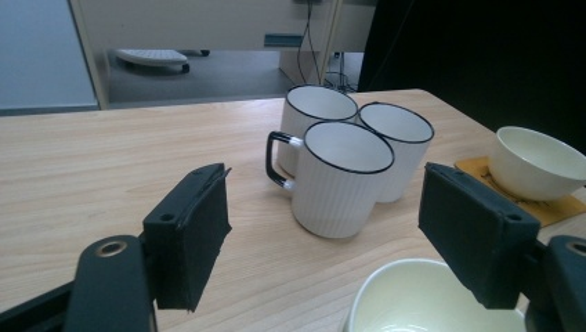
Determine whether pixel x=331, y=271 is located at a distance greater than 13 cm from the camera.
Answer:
Yes
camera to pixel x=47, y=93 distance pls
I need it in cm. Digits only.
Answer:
125.8
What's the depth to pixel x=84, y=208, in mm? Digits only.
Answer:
295
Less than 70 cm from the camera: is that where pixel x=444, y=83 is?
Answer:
No
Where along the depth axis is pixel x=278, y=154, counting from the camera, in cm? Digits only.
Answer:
39.8
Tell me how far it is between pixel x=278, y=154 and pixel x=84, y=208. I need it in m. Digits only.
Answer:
0.221
